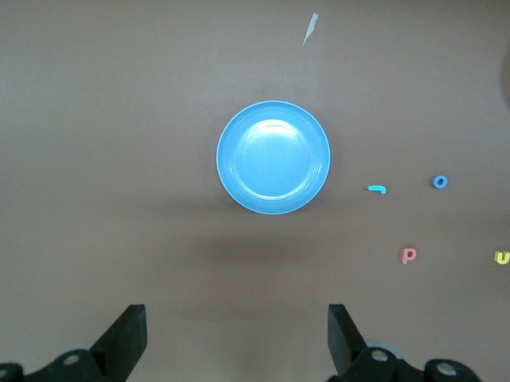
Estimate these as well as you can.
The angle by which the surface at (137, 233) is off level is 0°.
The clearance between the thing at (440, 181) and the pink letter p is 12cm.
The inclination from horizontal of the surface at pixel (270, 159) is 2°.
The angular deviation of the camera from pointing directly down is 9°.
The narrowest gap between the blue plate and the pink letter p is 21cm.
